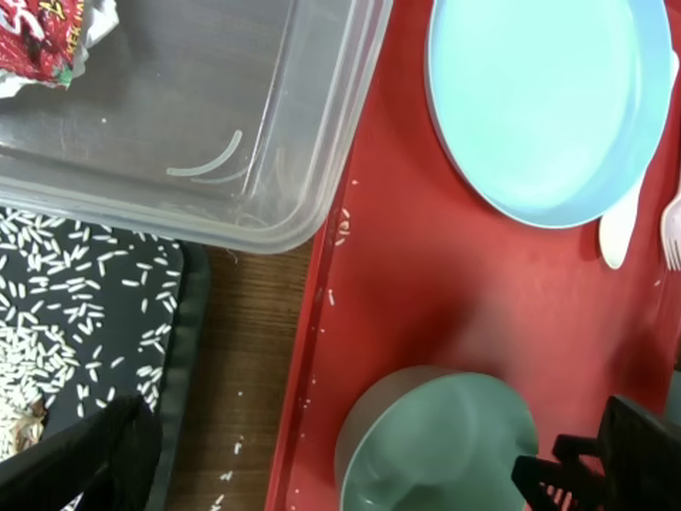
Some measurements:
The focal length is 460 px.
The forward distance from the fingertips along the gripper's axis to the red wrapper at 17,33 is 0.10 metres.
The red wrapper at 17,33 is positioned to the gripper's left.
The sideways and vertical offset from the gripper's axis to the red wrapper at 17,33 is 0.12 metres left and 0.07 metres up.
